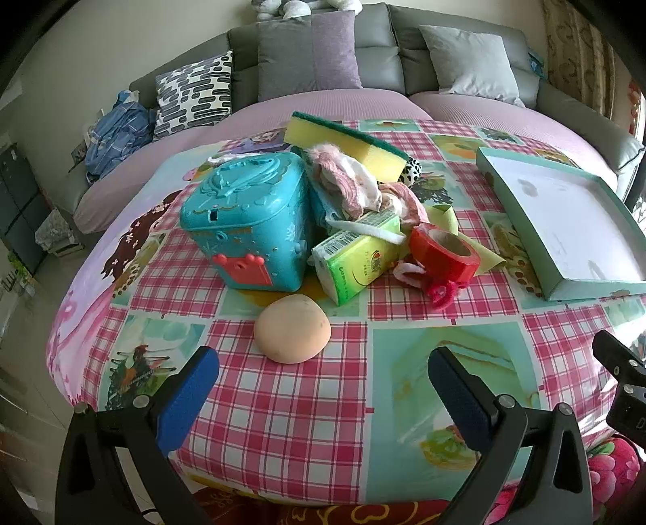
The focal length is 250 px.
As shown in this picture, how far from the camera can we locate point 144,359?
167 millimetres

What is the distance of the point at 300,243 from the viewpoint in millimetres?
172

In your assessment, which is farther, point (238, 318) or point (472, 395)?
point (238, 318)

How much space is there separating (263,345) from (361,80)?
1.081 m

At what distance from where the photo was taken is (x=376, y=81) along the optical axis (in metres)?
0.778

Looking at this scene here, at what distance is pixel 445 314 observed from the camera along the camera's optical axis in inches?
6.25

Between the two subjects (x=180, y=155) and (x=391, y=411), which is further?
(x=180, y=155)

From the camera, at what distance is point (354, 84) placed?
72.5cm

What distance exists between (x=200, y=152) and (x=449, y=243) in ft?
1.804

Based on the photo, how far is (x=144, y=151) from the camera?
0.757m

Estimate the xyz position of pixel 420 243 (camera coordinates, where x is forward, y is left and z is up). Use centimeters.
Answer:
(15.4, -6.5, 2.3)

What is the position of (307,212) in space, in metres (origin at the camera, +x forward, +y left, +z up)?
(0.177, 0.011, 0.048)

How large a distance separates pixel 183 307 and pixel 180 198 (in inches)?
9.17

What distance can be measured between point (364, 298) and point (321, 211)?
7.1 centimetres

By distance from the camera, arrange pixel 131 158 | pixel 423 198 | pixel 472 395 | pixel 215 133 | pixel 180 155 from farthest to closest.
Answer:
pixel 131 158 → pixel 215 133 → pixel 180 155 → pixel 423 198 → pixel 472 395

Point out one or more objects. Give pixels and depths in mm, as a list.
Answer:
- teal plastic box (250,230): 134 mm
- green tissue pack (355,263): 156 mm
- yellow-green sponge (347,143): 158 mm
- peach soft egg-shaped sponge (293,334): 151 mm
- red tape roll (444,253): 141 mm

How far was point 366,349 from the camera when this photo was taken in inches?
5.99

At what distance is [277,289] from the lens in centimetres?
19.0
